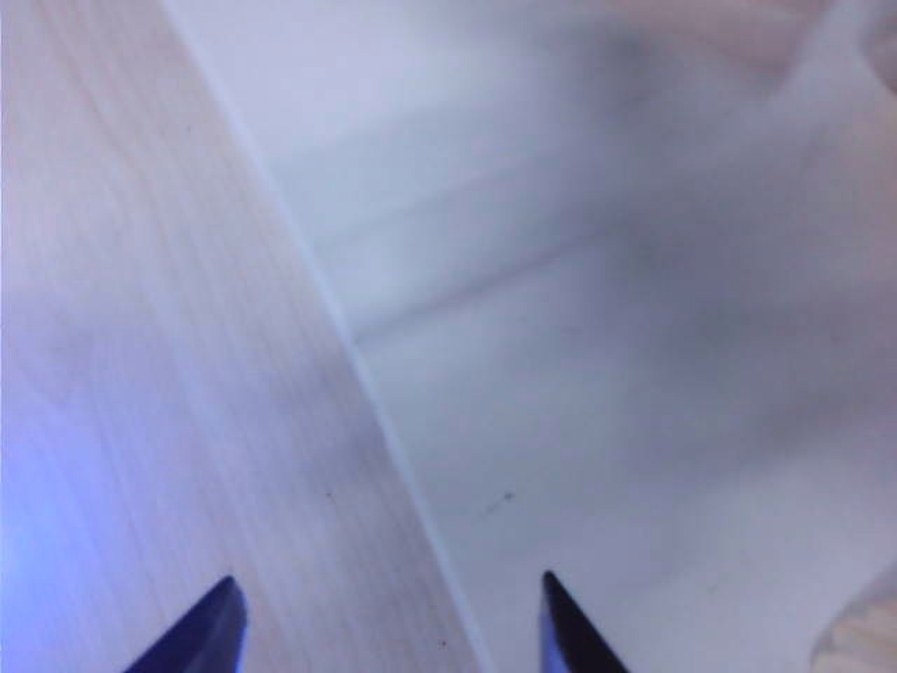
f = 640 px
Current distance from fingertips to the wooden board located at 194,440 in inches? Roughly is fine.
Around 7 in.
